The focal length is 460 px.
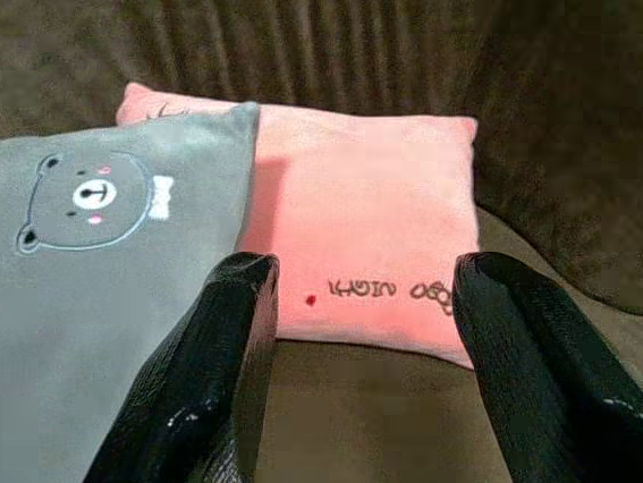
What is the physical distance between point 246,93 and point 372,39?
155 millimetres

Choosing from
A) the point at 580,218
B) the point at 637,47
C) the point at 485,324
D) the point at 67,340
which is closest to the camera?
the point at 485,324

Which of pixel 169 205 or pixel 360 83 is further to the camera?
pixel 360 83

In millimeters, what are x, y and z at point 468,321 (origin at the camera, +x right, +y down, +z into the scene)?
(29, 16, 91)

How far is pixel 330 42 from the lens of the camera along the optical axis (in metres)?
0.509

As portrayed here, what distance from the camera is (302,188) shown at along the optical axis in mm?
418

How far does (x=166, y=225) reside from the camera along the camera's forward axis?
0.293m

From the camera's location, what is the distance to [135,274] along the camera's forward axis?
0.930ft

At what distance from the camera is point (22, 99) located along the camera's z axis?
44.1cm

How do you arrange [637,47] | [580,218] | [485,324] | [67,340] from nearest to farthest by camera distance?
[485,324] < [67,340] < [637,47] < [580,218]

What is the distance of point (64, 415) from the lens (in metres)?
0.265

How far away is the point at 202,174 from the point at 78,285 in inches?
3.98

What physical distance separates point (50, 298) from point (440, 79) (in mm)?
433

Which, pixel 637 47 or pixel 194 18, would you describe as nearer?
pixel 637 47

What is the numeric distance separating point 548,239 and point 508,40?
0.218 meters

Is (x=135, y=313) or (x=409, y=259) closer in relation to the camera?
(x=135, y=313)

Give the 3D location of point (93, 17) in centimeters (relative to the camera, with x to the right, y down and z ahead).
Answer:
(-23.1, -22.7, 46.6)

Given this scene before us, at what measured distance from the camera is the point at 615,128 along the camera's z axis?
0.410 m

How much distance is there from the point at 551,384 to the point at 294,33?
20.20 inches

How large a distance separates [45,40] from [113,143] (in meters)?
0.225

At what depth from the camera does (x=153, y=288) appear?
0.285 metres

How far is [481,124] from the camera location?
1.694 ft

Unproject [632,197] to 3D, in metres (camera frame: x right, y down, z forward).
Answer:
(0.281, -0.040, 0.413)
